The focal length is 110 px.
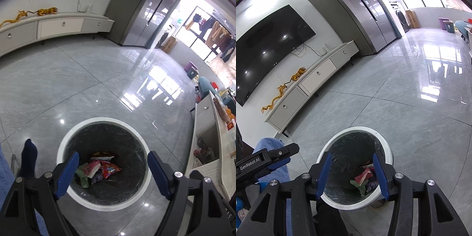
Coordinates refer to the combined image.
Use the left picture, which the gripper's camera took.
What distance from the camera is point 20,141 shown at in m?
0.412

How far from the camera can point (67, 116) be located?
1.996ft

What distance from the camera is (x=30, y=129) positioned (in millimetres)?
471

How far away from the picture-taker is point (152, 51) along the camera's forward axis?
2.140m

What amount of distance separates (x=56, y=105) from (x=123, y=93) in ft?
1.750

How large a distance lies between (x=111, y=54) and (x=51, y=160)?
1314mm

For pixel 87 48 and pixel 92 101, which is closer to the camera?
pixel 92 101

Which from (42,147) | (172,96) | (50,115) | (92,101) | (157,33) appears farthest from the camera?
(157,33)

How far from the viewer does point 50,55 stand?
847mm

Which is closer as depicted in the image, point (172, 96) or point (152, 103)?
point (152, 103)

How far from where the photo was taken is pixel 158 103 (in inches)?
41.33

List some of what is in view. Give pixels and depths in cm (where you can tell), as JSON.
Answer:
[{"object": "round white trash bin", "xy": [71, 138], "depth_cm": 25.8}, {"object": "white low cabinet", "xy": [209, 145]}, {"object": "pink-red wrapper", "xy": [92, 166], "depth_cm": 36.2}]

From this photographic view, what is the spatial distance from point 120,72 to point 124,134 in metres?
0.903

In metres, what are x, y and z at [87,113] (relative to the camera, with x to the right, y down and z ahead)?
(-0.190, -0.027, 0.672)

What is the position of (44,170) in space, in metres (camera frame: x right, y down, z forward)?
(-0.352, 0.252, 0.404)

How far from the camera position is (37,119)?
51.9 cm

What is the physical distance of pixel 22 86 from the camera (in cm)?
56.8

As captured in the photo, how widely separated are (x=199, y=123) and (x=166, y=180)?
3.547 ft
